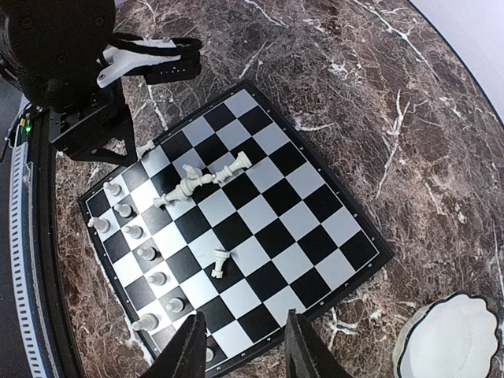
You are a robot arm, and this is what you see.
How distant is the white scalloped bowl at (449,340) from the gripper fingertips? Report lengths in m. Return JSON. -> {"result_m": 0.295}
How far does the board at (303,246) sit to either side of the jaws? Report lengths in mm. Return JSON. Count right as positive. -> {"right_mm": 59}
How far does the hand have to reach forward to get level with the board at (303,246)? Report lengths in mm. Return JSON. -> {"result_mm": 155}
